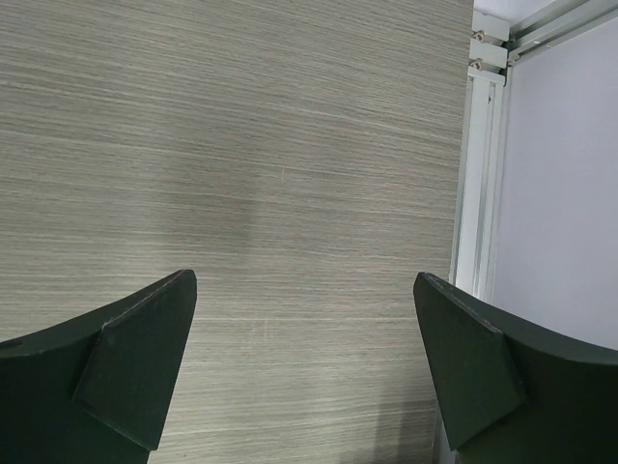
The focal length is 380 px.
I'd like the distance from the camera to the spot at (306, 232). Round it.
32 centimetres.
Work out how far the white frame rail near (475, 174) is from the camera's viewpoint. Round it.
40 centimetres.
